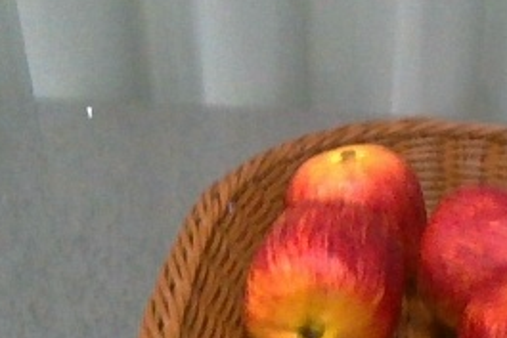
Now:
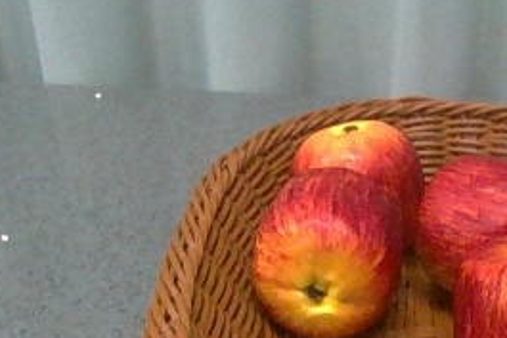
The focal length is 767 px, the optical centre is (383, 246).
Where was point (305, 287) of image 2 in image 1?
[299, 328]
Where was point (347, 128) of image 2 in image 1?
[344, 154]
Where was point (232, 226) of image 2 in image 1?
[223, 259]
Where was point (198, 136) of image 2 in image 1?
[191, 153]
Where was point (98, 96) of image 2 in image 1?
[89, 111]
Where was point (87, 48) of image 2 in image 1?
[78, 60]
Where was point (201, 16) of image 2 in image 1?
[196, 28]
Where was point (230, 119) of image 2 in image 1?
[225, 135]
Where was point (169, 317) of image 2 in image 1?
out of view
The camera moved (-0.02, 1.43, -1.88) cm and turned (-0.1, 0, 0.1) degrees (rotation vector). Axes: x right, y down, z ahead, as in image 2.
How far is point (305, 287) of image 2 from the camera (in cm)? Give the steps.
Match in image 1: (299, 328)
Lens distortion: small
Without the rotation = (299, 328) rotated by (0.1, 0, -0.1) degrees = (299, 327)
Disparity in y = 327 − 287 = 40 px
Pixels from centre = 327 − 246 = 81 px
Depth = (focal length × move down − pixels from centre × move ahead) ÷ disparity = (767 × 1.43 − 81 × (-1.88)) ÷ 40 = (1096.81 − (-152.28)) ÷ 40 = 1249.09 ÷ 40 = 31.2 cm
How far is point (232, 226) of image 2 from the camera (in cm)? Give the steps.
Match in image 1: (223, 259)
Lens distortion: small
Without the rotation = (223, 259) rotated by (0.1, 0, -0.1) degrees = (223, 258)
Disparity in y = 258 − 226 = 32 px
Pixels from centre = 258 − 246 = 12 px
Depth = (focal length × move down − pixels from centre × move ahead) ÷ disparity = (767 × 1.43 − 12 × (-1.88)) ÷ 32 = (1096.81 − (-22.56)) ÷ 32 = 1119.37 ÷ 32 = 35.0 cm
